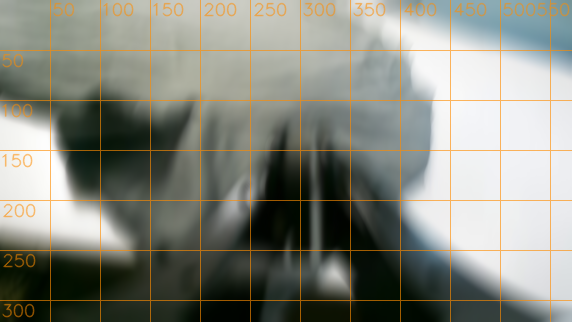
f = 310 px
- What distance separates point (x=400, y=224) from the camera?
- Close to 7.2 cm.
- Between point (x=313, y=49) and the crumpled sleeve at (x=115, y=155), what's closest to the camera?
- The crumpled sleeve at (x=115, y=155) is the nearer one.
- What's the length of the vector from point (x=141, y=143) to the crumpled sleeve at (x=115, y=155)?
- 1.6 cm or so.
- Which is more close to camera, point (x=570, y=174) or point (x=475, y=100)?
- Point (x=570, y=174) is in front.
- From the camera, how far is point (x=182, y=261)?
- It's roughly 6.5 cm from the lens.
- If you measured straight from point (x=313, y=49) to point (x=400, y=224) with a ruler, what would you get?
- I'd say 37.2 cm.
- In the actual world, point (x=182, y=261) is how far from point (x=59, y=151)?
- I'd say 16.8 cm.
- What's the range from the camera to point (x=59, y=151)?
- About 18.8 cm from the camera.
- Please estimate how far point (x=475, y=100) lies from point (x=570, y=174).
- Best guess: 14.9 cm.
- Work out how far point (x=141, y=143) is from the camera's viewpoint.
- I'd say 19.8 cm.
